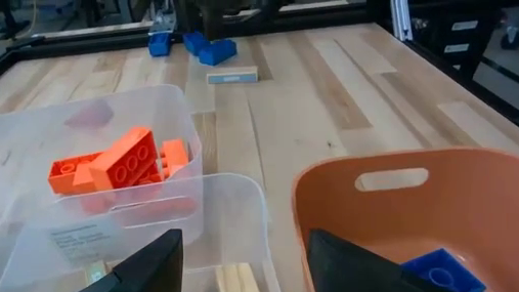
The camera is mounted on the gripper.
Query: how much distance between gripper fingers and the orange tray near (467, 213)
Use cm. Roughly is fine. Format: JSON
Result: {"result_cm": 19}
Query: How far must I translate sideways so my jaws align with the orange block near (119, 167) (cm)? Roughly is fine. Format: JSON Positive means right.
Result: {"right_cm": -9}
Query: Say the depth of the orange block near (119, 167). Use cm. Roughly is fine. Format: JSON
Result: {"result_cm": 27}
